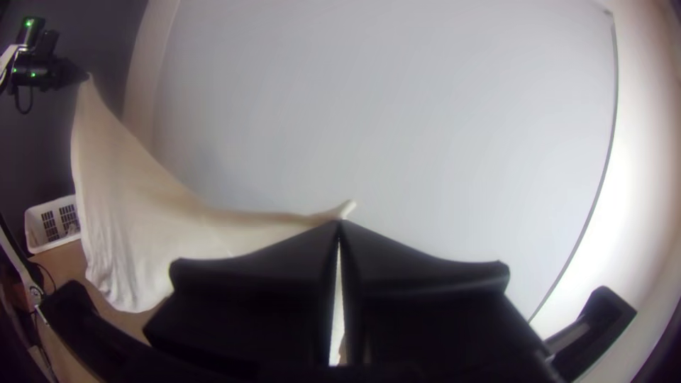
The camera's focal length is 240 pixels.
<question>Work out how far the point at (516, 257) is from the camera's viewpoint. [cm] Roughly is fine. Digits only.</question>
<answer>53</answer>
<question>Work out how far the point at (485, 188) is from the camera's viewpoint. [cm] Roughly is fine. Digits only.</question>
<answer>55</answer>
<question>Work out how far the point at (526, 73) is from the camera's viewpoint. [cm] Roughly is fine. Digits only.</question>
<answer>47</answer>
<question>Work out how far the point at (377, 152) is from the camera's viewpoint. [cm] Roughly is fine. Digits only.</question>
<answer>62</answer>
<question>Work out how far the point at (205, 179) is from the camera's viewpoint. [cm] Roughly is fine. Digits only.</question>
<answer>84</answer>
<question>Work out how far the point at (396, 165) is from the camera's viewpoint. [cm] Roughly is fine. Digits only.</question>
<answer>61</answer>
